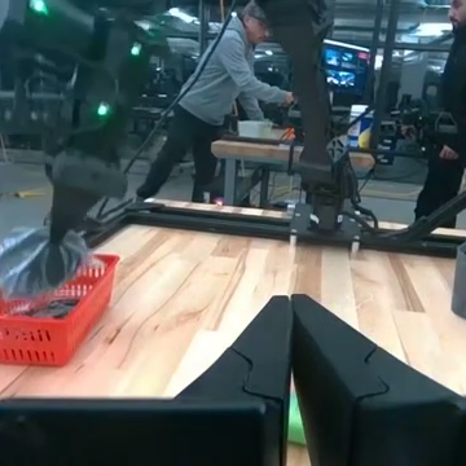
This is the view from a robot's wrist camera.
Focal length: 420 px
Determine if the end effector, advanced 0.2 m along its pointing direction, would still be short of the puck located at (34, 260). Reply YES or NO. YES
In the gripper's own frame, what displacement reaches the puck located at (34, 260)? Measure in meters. 0.216 m left, 0.096 m down, 0.258 m forward
